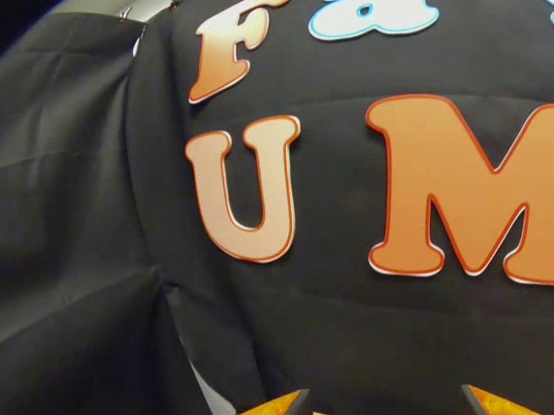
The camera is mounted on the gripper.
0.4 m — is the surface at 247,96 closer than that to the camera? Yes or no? No.
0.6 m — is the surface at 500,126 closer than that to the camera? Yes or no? Yes.
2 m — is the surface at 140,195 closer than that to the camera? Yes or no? Yes.
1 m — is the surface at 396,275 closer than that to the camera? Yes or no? Yes.
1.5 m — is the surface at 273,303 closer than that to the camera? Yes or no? Yes.
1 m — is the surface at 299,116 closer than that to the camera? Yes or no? Yes.
